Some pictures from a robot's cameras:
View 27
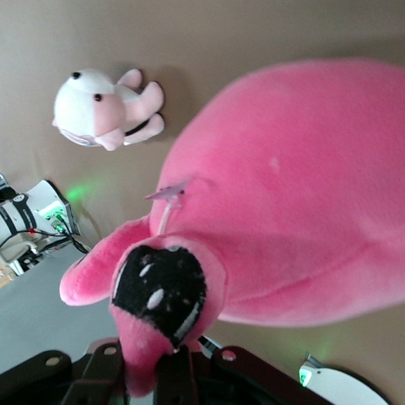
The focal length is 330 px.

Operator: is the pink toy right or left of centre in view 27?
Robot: Left.
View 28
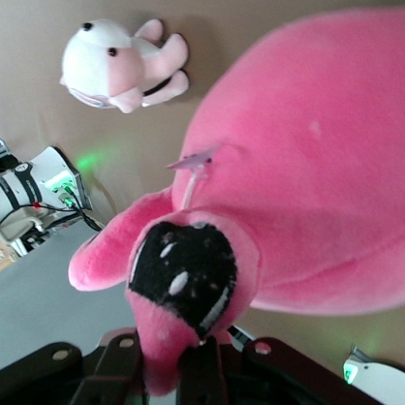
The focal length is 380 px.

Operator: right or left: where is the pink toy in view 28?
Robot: Left.
